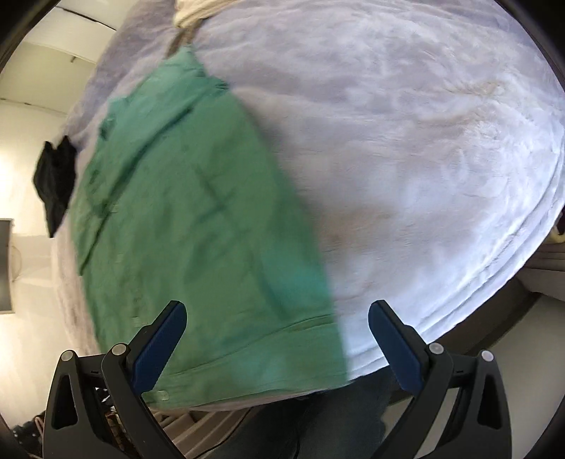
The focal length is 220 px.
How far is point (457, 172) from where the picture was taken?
0.129 meters

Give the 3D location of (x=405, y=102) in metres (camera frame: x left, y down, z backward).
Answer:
(-0.116, -0.124, -0.144)

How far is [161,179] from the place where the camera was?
242 millimetres

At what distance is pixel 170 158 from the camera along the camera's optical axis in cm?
23.8

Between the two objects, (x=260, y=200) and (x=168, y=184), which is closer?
(x=260, y=200)

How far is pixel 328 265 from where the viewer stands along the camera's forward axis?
0.159m

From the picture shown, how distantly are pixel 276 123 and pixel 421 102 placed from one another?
144mm

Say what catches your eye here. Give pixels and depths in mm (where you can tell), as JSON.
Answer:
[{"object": "black cloth", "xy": [55, 180]}, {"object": "blanket", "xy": [423, 159], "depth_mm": 141}]

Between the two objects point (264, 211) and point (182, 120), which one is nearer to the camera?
point (264, 211)

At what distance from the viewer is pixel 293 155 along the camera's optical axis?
178 mm

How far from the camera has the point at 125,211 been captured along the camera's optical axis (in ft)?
0.964

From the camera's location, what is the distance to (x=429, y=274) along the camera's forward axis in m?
0.137

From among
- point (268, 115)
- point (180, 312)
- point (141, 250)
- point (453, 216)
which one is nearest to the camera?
point (180, 312)

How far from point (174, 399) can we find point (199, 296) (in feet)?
0.530

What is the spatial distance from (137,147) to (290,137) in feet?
0.876

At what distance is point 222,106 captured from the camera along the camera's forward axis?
0.678 feet

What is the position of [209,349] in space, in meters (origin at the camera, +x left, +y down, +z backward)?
(0.067, 0.106, -0.184)

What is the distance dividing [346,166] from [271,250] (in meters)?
0.090
